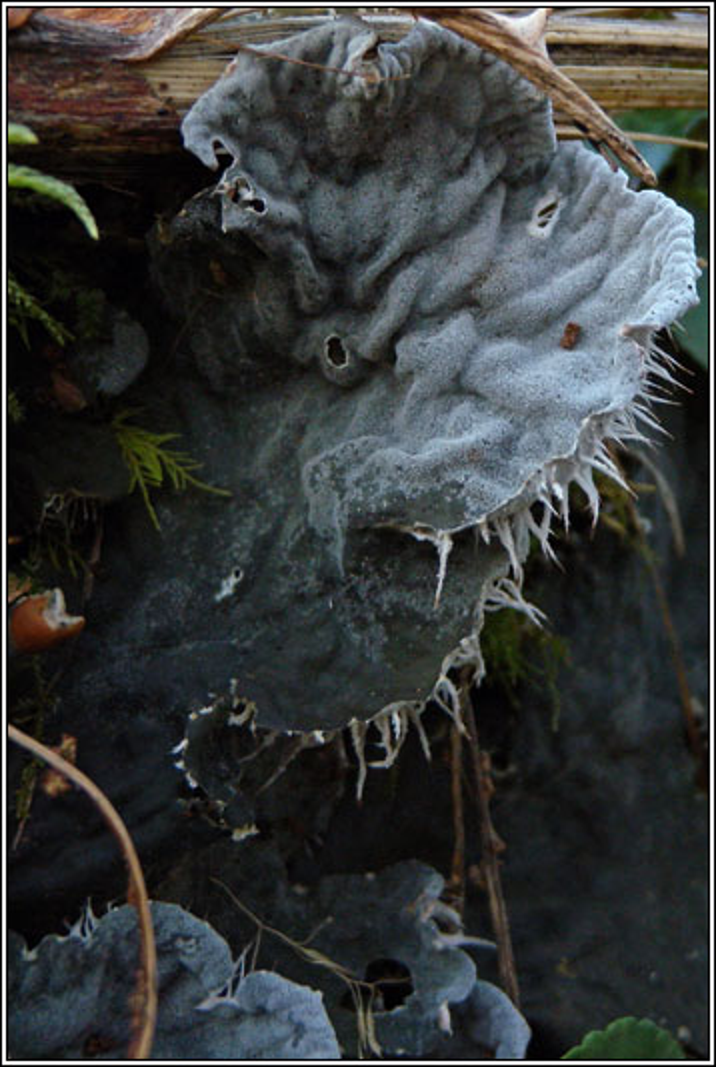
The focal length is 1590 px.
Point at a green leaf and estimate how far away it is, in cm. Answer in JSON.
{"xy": [629, 1041], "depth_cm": 19.2}
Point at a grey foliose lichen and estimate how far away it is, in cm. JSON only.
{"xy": [403, 355], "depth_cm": 16.6}
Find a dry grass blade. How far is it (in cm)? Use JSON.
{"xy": [133, 891], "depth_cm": 15.2}
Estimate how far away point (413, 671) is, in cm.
16.3
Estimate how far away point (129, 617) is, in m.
0.177
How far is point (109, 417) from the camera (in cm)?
17.8
